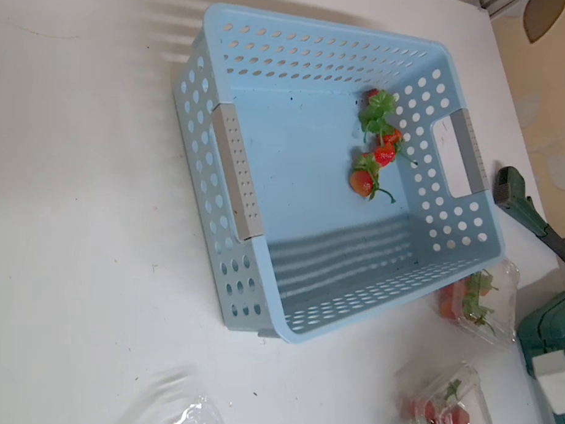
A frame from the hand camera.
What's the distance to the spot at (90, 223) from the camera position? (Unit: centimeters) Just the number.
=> 26.5
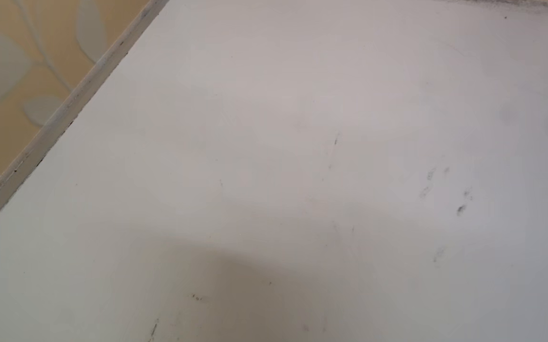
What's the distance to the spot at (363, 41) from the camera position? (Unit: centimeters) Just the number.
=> 32.8
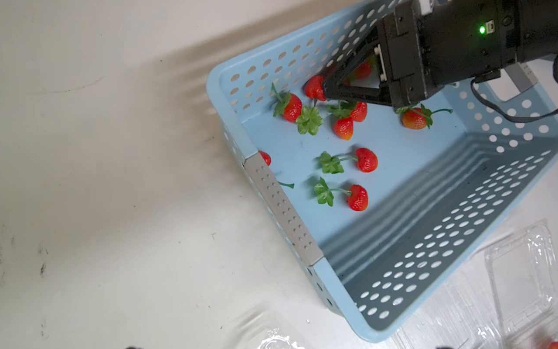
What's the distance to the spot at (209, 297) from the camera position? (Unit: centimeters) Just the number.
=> 24.4
